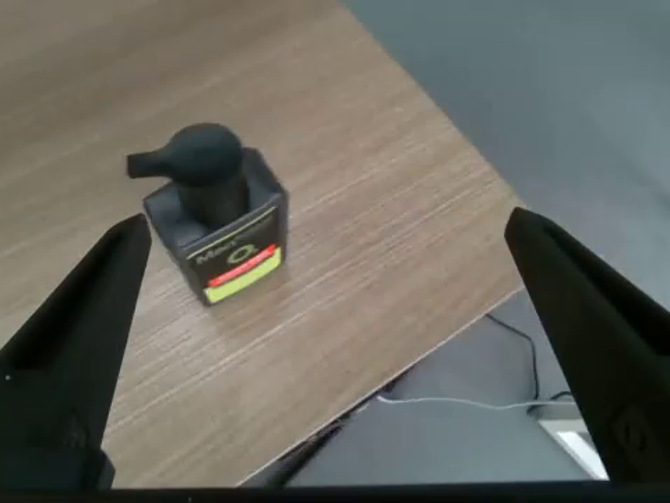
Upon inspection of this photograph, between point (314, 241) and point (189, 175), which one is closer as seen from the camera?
point (189, 175)

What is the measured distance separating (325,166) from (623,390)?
27.2cm

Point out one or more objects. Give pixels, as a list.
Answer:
- pump bottle (214, 217)

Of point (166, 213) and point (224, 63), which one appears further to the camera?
point (224, 63)

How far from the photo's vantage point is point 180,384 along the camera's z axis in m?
0.27

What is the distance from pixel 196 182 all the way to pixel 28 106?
247 millimetres

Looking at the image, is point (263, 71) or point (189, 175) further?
point (263, 71)

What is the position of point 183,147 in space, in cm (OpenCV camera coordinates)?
(-6.0, -4.1, 17.5)

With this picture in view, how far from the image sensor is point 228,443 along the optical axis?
258mm

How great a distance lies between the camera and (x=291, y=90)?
363 mm

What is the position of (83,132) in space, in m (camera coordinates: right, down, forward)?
(-0.190, -0.090, 0.326)

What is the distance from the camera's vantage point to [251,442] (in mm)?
260

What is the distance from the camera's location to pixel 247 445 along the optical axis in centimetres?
26.0

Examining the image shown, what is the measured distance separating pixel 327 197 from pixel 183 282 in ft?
0.38

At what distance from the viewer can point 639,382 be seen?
0.08 meters

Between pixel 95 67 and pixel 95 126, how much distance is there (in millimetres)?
57

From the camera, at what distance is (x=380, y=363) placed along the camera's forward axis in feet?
0.95

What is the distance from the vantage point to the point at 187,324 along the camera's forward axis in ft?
0.93
